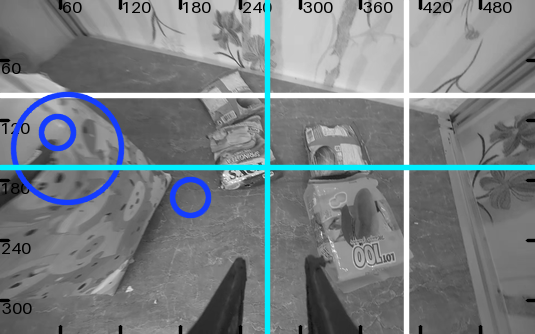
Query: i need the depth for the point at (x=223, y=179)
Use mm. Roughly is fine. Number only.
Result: 381
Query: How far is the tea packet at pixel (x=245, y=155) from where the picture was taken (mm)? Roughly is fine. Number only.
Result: 398
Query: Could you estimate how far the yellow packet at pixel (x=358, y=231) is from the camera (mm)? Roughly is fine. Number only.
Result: 314
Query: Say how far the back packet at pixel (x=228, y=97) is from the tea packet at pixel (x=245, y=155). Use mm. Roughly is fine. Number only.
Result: 165
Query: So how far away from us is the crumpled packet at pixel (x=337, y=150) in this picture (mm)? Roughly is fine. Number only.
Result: 406
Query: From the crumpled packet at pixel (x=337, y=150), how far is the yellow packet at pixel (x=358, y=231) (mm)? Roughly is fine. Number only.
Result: 159
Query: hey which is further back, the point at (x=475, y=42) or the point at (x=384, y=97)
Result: point at (x=384, y=97)
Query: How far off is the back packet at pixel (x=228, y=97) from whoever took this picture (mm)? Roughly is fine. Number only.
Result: 468
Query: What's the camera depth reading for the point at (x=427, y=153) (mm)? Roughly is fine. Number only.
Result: 471
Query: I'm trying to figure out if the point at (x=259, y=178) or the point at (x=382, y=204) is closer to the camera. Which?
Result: point at (x=382, y=204)
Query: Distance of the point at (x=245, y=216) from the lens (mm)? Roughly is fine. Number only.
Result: 377
